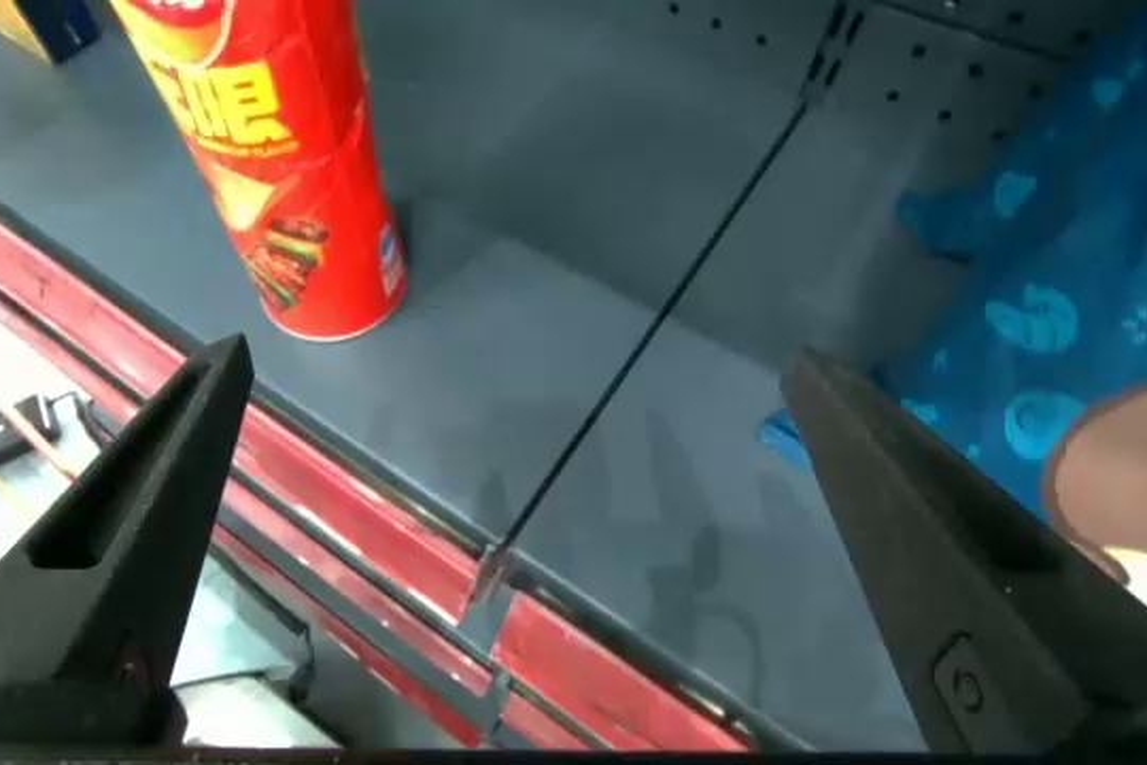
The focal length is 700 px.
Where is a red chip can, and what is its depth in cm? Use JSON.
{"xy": [251, 60], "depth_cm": 17.9}
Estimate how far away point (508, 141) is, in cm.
35.8
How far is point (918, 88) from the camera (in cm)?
31.2
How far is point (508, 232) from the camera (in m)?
0.328
